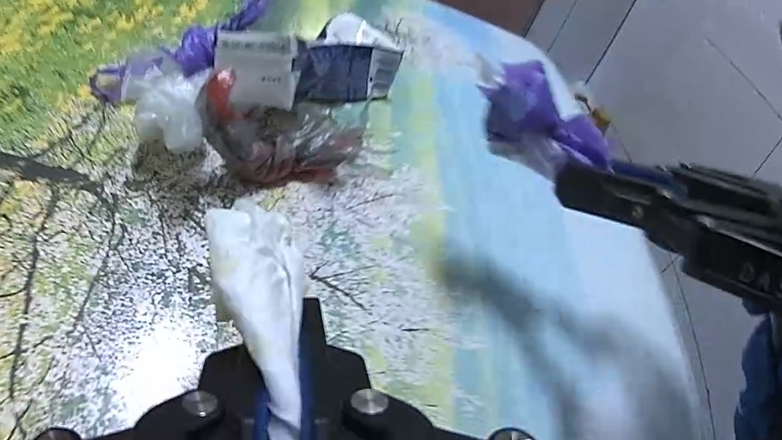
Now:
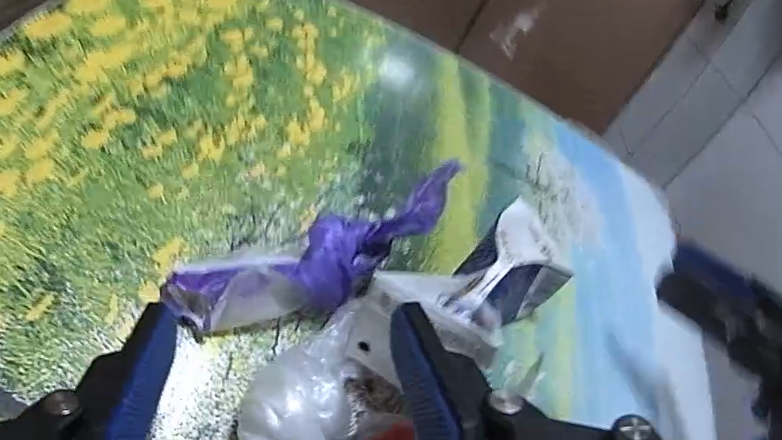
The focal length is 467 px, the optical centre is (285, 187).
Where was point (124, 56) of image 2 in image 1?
out of view
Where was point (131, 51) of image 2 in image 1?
out of view
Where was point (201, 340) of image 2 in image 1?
[117, 107]
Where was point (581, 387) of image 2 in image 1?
[445, 145]
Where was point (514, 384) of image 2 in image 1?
[370, 134]
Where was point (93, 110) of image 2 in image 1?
[43, 16]
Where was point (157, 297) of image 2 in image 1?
[88, 90]
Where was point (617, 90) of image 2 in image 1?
[526, 4]
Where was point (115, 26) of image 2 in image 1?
out of view
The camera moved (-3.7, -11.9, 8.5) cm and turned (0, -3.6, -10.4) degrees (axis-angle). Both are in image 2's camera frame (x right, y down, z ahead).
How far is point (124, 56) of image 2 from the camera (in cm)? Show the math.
Match in image 1: out of view, so can't triangulate
Estimated depth: about 26.2 cm
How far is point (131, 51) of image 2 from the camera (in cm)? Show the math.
Match in image 1: out of view, so can't triangulate
Estimated depth: about 26.8 cm
